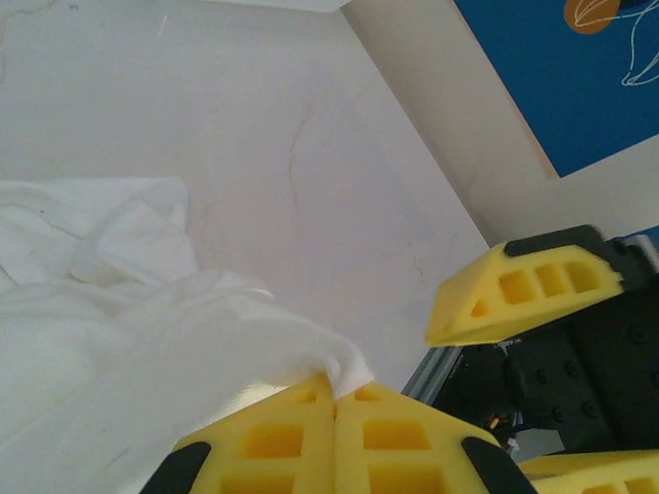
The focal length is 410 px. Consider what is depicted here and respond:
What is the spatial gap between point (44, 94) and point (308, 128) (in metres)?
0.263

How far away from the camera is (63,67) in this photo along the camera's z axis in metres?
0.324

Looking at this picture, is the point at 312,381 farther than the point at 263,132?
No

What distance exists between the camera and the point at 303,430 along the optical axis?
0.228ft

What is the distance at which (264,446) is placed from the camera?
0.072 metres

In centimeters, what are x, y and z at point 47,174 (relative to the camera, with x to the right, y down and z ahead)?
(-20.4, -5.2, 29.0)

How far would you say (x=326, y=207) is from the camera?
457mm

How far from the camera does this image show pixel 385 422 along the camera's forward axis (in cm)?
7.1

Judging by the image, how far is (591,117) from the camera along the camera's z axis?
0.564m

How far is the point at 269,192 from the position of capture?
41.2cm

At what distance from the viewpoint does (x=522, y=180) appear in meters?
0.654

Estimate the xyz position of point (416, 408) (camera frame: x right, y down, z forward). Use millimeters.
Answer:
(16, 30, 74)

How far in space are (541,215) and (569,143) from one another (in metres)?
0.123

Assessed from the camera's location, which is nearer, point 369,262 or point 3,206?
point 3,206

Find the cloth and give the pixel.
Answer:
(258,341)

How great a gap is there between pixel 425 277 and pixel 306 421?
0.475 m

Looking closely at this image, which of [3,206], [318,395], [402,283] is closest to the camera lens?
[318,395]

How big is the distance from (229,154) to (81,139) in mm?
127
